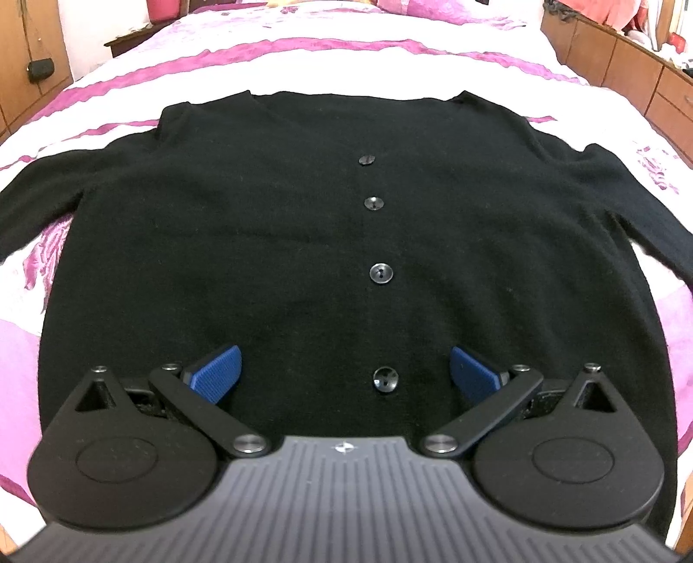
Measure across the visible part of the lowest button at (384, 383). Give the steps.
Physical size ≈ 1.3 cm
Edges: (382, 393), (388, 366)
Apparent size = sqrt((388 - 382)^2 + (393 - 366)^2) = 28 px
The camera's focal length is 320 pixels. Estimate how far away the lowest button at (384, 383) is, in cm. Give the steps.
Distance from the camera = focal length * physical size / apparent size = 320 * 1.3 / 28 = 14.9 cm
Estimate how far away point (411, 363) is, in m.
0.15
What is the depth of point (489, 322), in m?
0.16
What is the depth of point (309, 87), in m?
0.34
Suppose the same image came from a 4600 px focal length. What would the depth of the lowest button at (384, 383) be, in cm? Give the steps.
Distance from the camera = focal length * physical size / apparent size = 4600 * 1.3 / 28 = 213.6 cm
